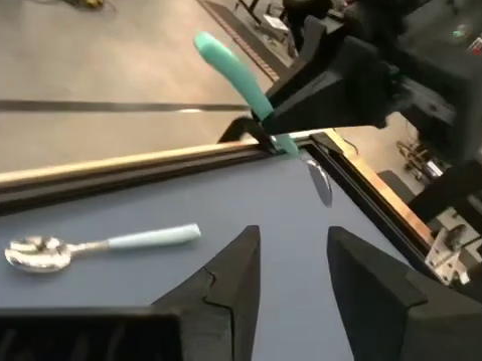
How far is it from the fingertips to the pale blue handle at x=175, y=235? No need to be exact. 23 centimetres
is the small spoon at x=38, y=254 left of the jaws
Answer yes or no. yes
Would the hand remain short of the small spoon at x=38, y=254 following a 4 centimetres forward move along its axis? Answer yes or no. yes
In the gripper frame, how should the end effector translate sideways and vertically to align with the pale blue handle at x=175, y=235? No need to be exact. 10 centimetres to the left, 10 centimetres down
